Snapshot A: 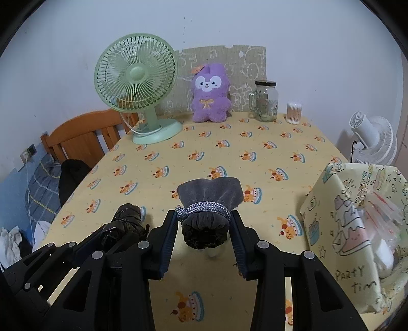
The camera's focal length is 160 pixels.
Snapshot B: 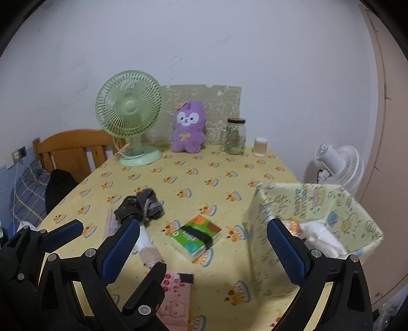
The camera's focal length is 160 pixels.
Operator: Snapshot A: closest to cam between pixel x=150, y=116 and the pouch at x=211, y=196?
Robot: the pouch at x=211, y=196
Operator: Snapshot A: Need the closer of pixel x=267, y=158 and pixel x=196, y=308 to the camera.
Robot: pixel x=196, y=308
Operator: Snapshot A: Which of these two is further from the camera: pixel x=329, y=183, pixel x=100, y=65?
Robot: pixel x=100, y=65
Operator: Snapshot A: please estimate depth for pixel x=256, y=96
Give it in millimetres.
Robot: 454 millimetres
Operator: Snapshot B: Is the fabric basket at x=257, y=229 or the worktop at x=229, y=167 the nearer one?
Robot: the fabric basket
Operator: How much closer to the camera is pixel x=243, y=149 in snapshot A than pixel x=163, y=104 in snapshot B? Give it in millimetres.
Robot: 288 millimetres
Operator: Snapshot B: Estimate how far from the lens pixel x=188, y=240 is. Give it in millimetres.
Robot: 226 millimetres
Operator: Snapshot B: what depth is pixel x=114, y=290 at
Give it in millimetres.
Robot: 153 millimetres
